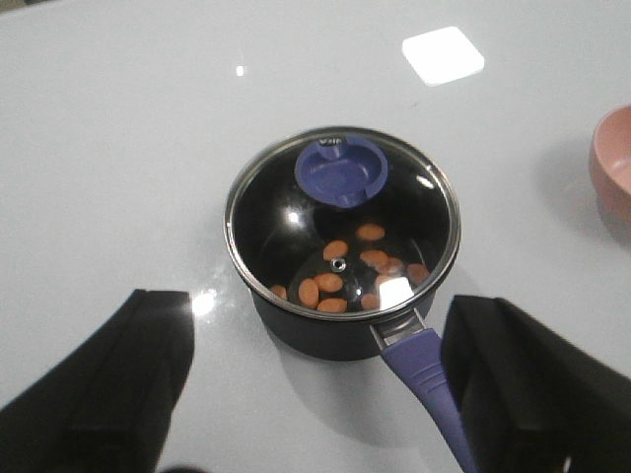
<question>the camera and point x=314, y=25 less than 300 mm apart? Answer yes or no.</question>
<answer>No.</answer>
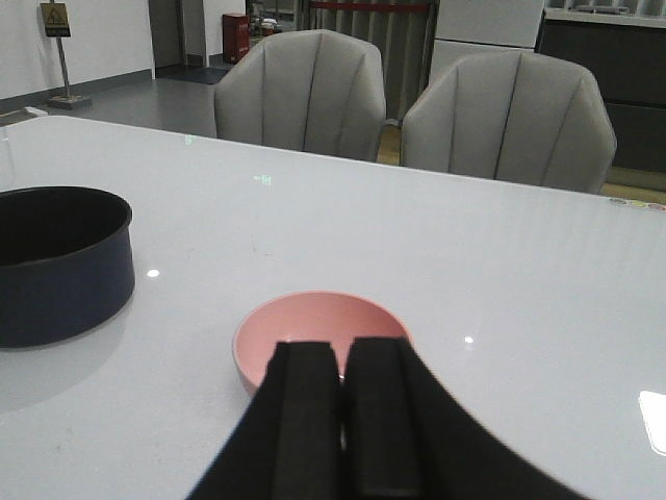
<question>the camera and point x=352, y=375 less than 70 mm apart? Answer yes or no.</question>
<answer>No.</answer>
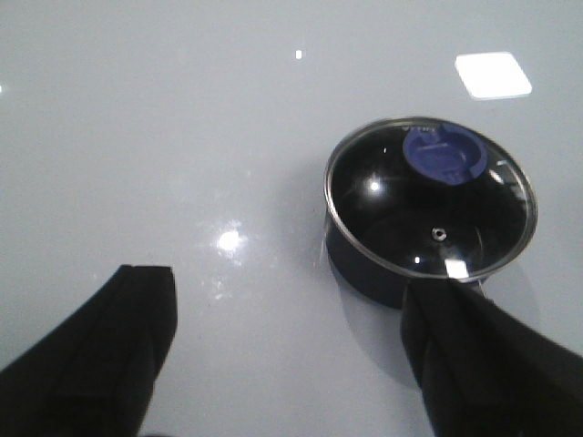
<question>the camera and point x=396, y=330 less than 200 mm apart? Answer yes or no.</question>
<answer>No.</answer>
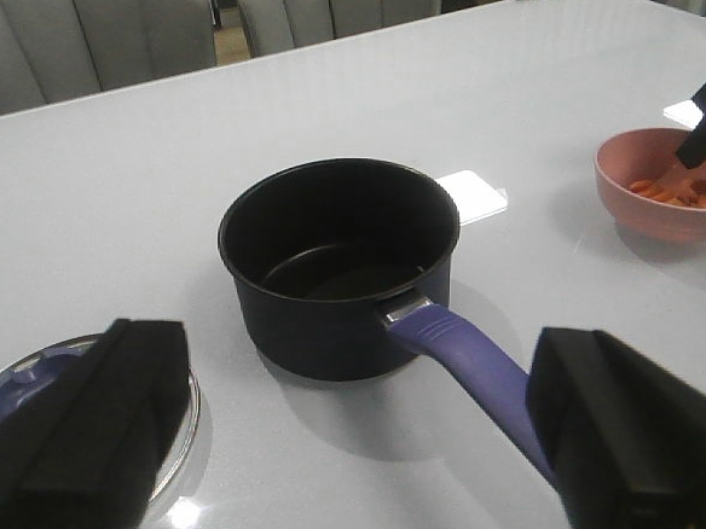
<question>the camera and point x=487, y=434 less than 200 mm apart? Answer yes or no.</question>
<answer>No.</answer>
